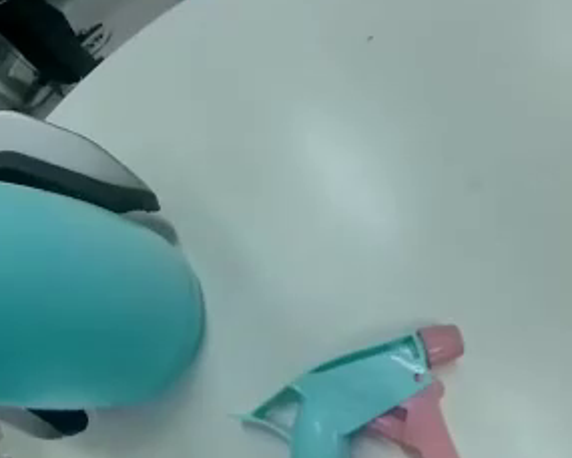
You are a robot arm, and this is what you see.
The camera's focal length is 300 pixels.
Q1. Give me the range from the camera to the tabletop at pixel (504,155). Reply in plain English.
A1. The camera's distance to the tabletop at pixel (504,155) comes out to 0.137 metres.

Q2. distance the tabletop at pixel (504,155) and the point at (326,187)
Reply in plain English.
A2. The tabletop at pixel (504,155) and the point at (326,187) are 0.092 metres apart.

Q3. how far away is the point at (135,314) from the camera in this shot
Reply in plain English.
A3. The camera sees the point at (135,314) at a depth of 0.104 metres.

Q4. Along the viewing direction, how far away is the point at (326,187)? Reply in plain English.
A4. Looking through the camera, the point at (326,187) is about 0.152 metres away.

